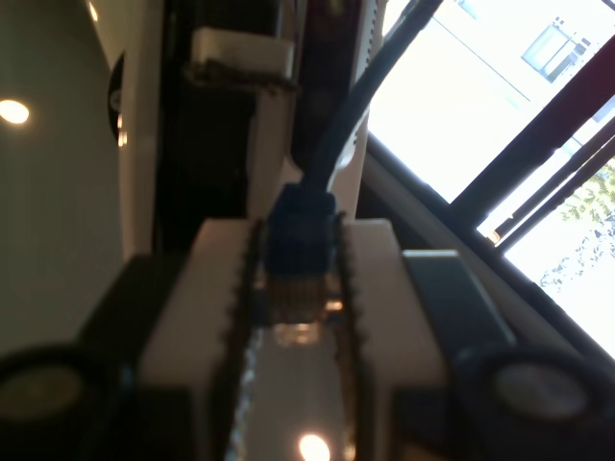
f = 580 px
Prompt: Between the point at <399, 111> and the point at <56, 147>, which is nearer the lens?
Response: The point at <56, 147>.

Prompt: At what distance from the camera does the point at <430, 82> appear?
Response: 2.80m.

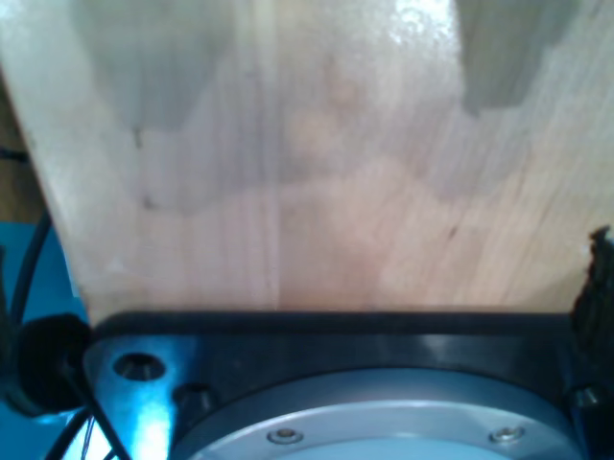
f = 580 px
Prompt: At what distance from the camera does the point at <116, 227> appear?
Response: 0.12m.

